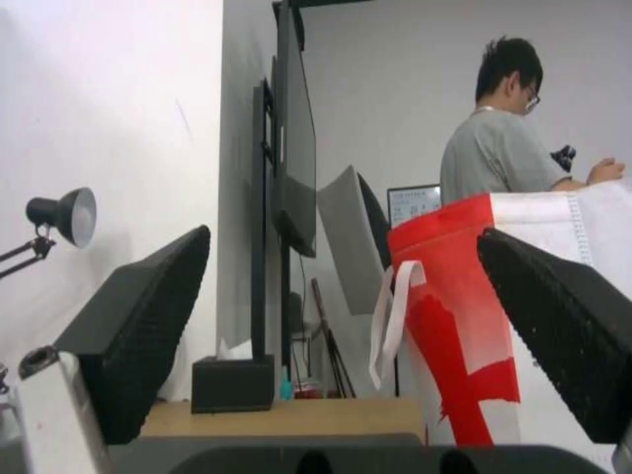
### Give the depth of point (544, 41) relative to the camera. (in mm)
2879 mm

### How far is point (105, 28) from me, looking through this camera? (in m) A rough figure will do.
1.10 m

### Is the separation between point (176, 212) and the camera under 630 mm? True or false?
False

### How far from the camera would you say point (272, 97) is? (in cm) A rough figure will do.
119 cm

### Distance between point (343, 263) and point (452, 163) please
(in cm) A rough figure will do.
100 cm

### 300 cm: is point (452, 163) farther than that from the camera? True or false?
False

